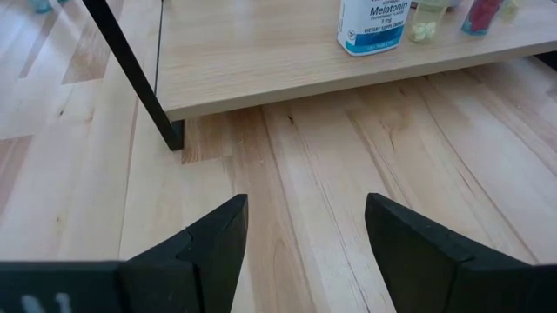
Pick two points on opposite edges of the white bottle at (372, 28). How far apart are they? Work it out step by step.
Real size ~ 5.2 cm
Endpoints: (338, 28), (403, 28)
Size in pixels = 403 - 338 = 65 px
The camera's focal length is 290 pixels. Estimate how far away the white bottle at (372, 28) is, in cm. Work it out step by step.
Distance from the camera = focal length * real size / size in pixels = 290 * 5.2 / 65 = 23.2 cm
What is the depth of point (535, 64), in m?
0.31
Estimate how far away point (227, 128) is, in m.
0.27
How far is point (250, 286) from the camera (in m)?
0.18
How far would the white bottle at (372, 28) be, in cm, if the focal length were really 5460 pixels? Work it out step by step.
Distance from the camera = focal length * real size / size in pixels = 5460 * 5.2 / 65 = 436.8 cm
